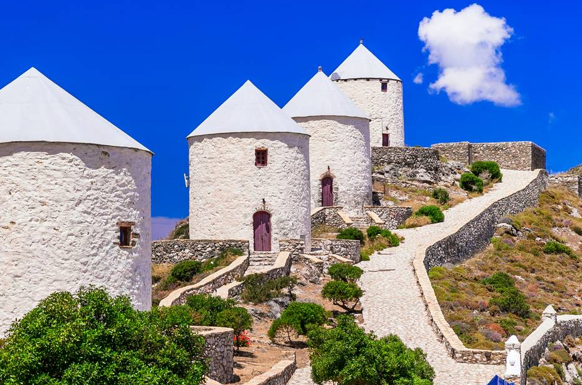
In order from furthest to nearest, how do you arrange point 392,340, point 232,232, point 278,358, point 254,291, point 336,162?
point 336,162 > point 232,232 > point 254,291 > point 278,358 > point 392,340

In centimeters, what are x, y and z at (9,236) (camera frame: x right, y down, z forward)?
(-576, 89, 2264)

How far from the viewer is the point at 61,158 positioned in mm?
22898

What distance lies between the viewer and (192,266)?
36888 millimetres

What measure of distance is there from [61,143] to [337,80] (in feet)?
120

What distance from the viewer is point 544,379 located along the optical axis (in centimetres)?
3033

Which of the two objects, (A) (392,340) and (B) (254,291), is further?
(B) (254,291)

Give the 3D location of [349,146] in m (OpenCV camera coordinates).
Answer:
(2.43, -1.94, 47.93)

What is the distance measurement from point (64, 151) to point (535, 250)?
96.1ft

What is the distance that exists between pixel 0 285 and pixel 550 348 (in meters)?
17.1

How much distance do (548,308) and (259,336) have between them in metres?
8.72

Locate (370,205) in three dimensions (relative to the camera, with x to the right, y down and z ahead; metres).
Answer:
(3.33, 0.57, 48.36)

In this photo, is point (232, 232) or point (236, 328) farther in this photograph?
point (232, 232)

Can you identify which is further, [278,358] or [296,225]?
[296,225]

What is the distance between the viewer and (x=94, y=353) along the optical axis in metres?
15.9

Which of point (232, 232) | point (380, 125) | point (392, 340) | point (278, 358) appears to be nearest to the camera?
point (392, 340)

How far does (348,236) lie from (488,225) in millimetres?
8235

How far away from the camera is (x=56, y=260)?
22.6 m

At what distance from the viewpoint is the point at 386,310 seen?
34.0 m

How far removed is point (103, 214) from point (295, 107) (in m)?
26.0

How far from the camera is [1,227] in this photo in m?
22.7

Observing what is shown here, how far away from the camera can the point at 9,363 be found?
52.5 ft

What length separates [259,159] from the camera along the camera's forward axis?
3976 cm
